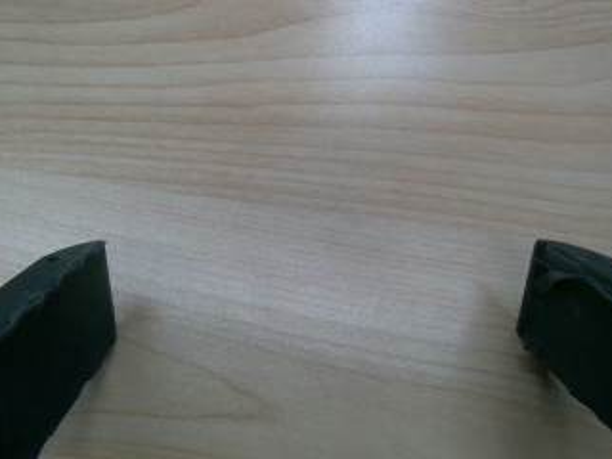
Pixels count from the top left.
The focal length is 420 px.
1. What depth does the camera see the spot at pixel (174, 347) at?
Relative to the camera, the spot at pixel (174, 347) sits at a depth of 93 mm.
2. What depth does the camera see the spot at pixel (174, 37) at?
Relative to the camera, the spot at pixel (174, 37) sits at a depth of 138 mm.
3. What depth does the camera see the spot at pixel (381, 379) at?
Relative to the camera, the spot at pixel (381, 379) sits at a depth of 92 mm.
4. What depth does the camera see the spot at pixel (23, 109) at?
Relative to the camera, the spot at pixel (23, 109) sits at a depth of 122 mm.
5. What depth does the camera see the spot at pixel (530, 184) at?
Relative to the camera, the spot at pixel (530, 184) sits at a depth of 117 mm.
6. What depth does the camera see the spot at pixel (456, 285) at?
Relative to the camera, the spot at pixel (456, 285) sits at a depth of 103 mm.
